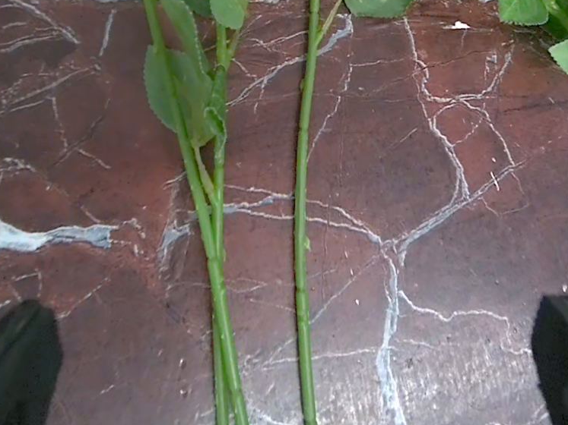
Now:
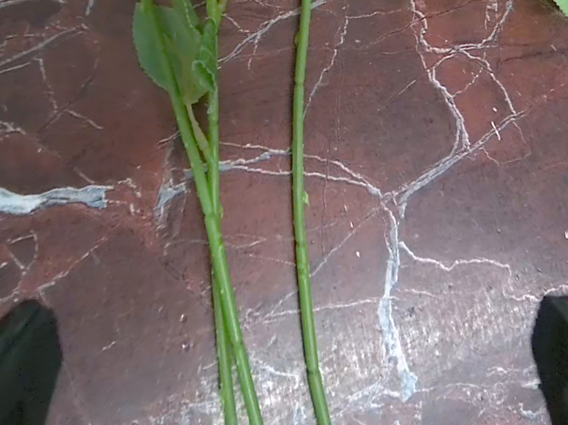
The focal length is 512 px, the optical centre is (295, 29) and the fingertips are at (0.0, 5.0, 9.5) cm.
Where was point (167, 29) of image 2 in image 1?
[178, 72]
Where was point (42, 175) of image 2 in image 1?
[49, 213]
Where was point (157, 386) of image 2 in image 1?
out of view
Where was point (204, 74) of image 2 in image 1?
[214, 120]
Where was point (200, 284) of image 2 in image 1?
[201, 328]
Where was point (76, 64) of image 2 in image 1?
[87, 104]
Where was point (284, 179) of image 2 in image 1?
[286, 224]
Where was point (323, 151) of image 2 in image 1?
[325, 197]
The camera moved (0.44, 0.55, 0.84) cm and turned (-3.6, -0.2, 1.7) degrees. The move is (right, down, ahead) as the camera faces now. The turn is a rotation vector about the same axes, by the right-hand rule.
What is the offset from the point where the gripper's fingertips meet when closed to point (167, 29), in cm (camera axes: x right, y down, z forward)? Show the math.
Same point in image 1: (178, 72)
Lens distortion: small
Corrected for the turn = (178, 72) rotated by (3.6, 0.2, -1.7) degrees = (181, 43)
Shift in x = 181 − 167 = 14 px
Pixels from centre = 181 − 295 = -114 px
Depth = (focal length × move right − pixels from centre × move ahead) / shift = (512 × 0.44 − (-114) × 0.84) / 14 = (225.28 − (-95.76)) / 14 = 321.04 / 14 = 22.9 cm
Right of the camera = (x − centre x) × depth / focal length = (167 − 295) × 22.9 / 512 = -5.7 cm
Down from the camera = (y − centre y) × depth / focal length = (29 − 29) × 22.9 / 512 = 0.0 cm
Offset = (right, down, depth) − fingertips = (-5.7, 0.0, 22.9) − (0.0, 5.0, 9.5) = (-5.7, -5.0, 13.4) cm
Is that point where the fingertips would close? no
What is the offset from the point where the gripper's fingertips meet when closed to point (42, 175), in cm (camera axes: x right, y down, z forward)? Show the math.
Same point in image 1: (49, 213)
Lens distortion: small
Corrected for the turn = (49, 213) rotated by (3.6, 0.2, -1.7) degrees = (61, 184)
Shift in x = 61 − 42 = 19 px
Pixels from centre = 61 − 295 = -234 px
Depth = (focal length × move right − pixels from centre × move ahead) / shift = (512 × 0.44 − (-234) × 0.84) / 19 = (225.28 − (-196.56)) / 19 = 421.84 / 19 = 22.2 cm
Right of the camera ≈ -11.0 cm
Down from the camera ≈ 6.0 cm
Offset = (right, down, depth) − fingertips = (-11.0, 6.0, 22.2) − (0.0, 5.0, 9.5) = (-11.0, 1.0, 12.7) cm
Is that point where the fingertips would close? no
